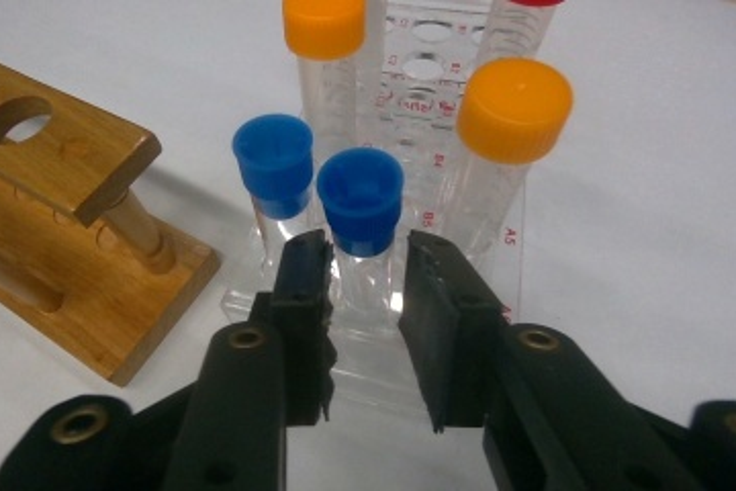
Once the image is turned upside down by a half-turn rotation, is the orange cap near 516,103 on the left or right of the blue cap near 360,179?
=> left
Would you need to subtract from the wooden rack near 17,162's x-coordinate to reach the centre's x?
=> no
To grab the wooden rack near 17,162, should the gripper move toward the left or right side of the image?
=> left
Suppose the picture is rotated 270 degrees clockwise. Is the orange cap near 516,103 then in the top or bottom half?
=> top
